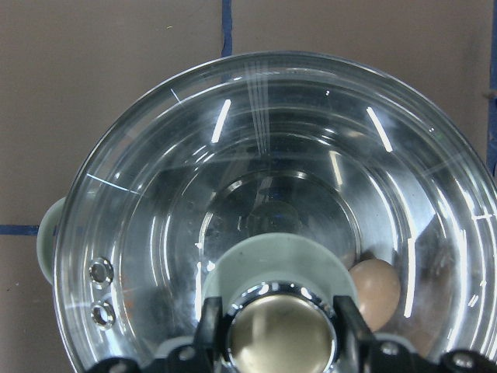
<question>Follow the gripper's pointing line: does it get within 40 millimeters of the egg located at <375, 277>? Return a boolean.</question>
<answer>false</answer>
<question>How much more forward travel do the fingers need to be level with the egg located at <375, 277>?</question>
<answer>0.097 meters</answer>
